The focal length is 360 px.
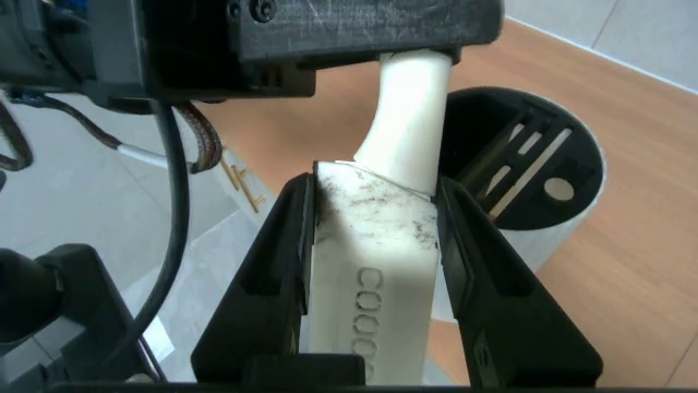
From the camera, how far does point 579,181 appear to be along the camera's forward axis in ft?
0.869

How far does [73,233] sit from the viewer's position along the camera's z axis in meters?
1.046

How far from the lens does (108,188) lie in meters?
1.043

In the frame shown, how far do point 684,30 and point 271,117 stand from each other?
27.26 inches

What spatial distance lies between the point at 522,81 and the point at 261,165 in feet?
1.676

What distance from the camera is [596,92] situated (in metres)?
0.638

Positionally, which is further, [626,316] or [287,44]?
[626,316]

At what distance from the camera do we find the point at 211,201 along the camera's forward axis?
4.363 ft

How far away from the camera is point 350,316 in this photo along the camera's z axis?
13.1 cm

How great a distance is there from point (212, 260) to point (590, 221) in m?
1.285

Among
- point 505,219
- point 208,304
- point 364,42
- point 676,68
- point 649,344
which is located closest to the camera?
point 364,42

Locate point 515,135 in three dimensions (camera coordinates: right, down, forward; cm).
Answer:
(14.4, -5.1, 30.1)

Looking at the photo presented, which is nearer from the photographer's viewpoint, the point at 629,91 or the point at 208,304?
the point at 629,91

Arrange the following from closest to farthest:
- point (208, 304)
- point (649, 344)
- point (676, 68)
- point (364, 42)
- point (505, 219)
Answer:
point (364, 42) → point (505, 219) → point (649, 344) → point (676, 68) → point (208, 304)

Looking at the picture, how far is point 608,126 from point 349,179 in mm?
635

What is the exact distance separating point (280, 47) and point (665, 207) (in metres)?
0.590

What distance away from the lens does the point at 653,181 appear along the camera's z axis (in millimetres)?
512

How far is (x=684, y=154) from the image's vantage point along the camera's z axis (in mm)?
538

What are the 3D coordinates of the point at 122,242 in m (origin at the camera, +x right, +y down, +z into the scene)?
(-0.746, 0.158, 1.178)

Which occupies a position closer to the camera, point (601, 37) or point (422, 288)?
point (422, 288)

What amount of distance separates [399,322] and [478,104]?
25.6 cm

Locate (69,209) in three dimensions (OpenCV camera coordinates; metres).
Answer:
(-0.787, 0.039, 1.001)

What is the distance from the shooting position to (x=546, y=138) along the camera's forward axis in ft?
0.961
